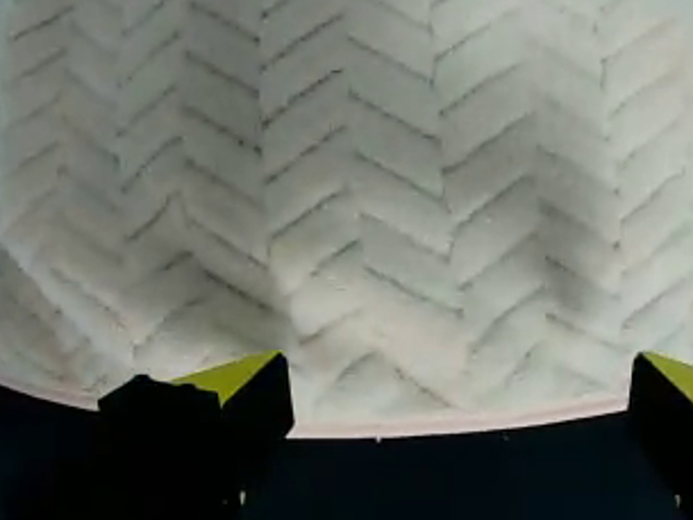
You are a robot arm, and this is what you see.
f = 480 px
Depth of the pale towel at pixel 412,44 from the viewer?
13.3 cm
Estimate the camera's range to the spot at pixel 112,200.
15.5 cm
Could you estimate how far the spot at pixel 276,187 is from the camera?
14.3 cm
I'd like to know the distance between the pale towel at pixel 412,44 and the spot at pixel 187,14.
7.9 cm
dist the spot at pixel 541,303 to the spot at pixel 369,255?
5.3 cm
Checking: how far is the spot at pixel 369,255 from my camera right now?
14.0 cm
